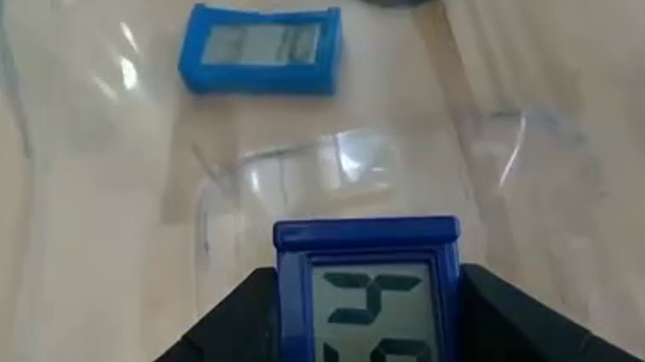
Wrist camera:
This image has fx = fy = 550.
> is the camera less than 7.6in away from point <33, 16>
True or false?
False.
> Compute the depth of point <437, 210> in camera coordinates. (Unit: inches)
Depth: 7.7in.
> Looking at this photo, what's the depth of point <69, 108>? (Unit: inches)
It's roughly 9.3in from the lens.
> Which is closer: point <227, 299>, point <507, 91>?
Point <227, 299> is nearer.
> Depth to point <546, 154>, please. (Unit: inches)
It's 7.9in away.
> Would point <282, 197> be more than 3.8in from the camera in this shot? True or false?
True.
